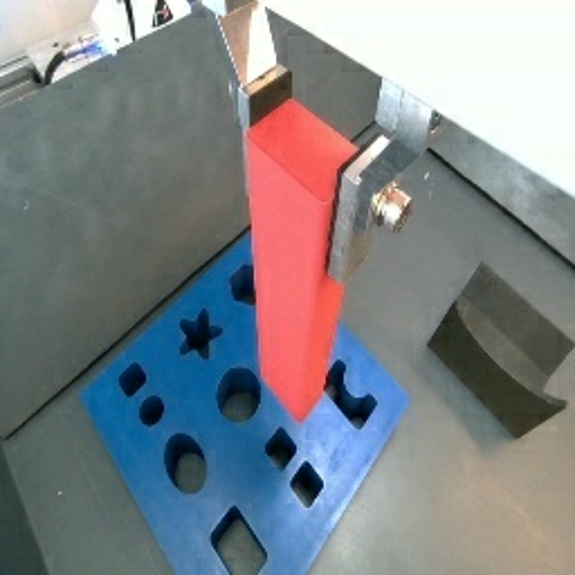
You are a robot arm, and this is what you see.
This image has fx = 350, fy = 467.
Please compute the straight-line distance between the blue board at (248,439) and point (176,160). 262 mm.
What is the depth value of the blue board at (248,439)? 322 mm.
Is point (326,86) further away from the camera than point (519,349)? Yes.
